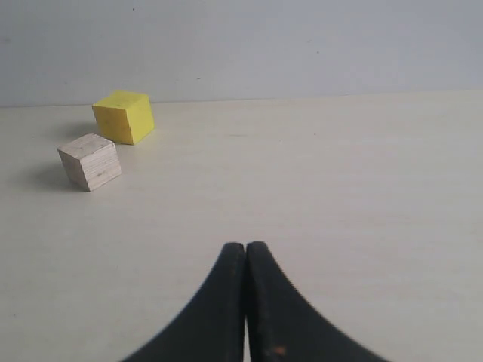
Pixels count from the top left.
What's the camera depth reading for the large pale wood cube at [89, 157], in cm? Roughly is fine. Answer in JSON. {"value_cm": 46}
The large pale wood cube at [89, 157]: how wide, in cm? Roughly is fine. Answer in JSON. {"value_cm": 7}
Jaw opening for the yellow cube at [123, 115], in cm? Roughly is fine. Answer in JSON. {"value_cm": 8}
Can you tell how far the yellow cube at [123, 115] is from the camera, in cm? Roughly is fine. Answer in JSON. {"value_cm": 54}
